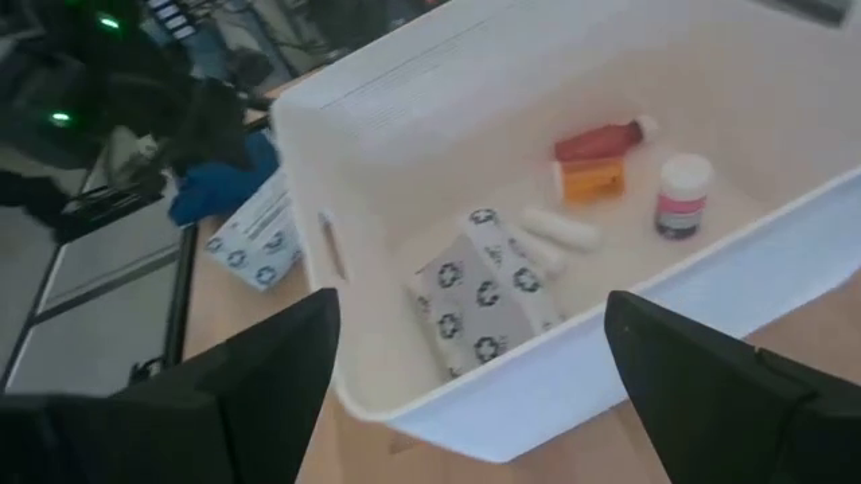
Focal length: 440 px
If you stood beside the camera facing the same way as the lens, which side is the white cylinder at (x=575, y=234) on, left or right?
[A] right
[B] left
Answer: [A] right
To bring the white cap at (x=686, y=172) within the gripper's grasp, should the gripper travel toward the camera image's right side?
[A] yes
[B] no
Answer: [A] yes
